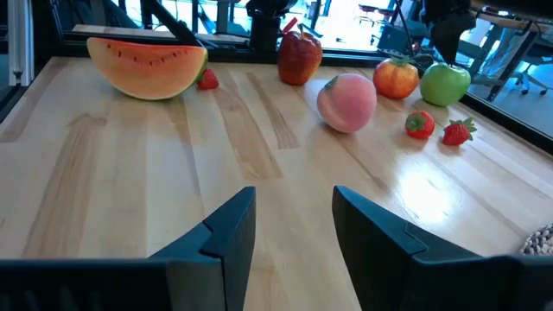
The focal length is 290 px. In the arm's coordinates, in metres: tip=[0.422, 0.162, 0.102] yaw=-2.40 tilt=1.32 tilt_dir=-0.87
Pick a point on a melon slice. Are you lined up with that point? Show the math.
Melon slice: at (149, 67)
Spot straight below the gripper: below the picture
Gap right in the picture ≈ -0.163 m
Gap up in the picture ≈ 0.275 m
Picture right, in the arm's axes = (cos(yaw), sin(yaw)) = (cos(-2.40), sin(-2.40)) = (-0.737, -0.675)
Picture up, in the arm's axes = (-sin(yaw), cos(yaw)) = (0.675, -0.737)
Move = gap right · picture right + gap up · picture up = -0.163 · (-0.737, -0.675) + 0.275 · (0.675, -0.737) = (0.306, -0.093) m
Goal = tip + move = (0.422, 0.162) + (0.306, -0.093) = (0.728, 0.069) m
Length of the move = √(0.306² + (-0.093)²) = 0.320 m
Lined up (within 0.02 m)? 0.320 ≥ 0.02, so no
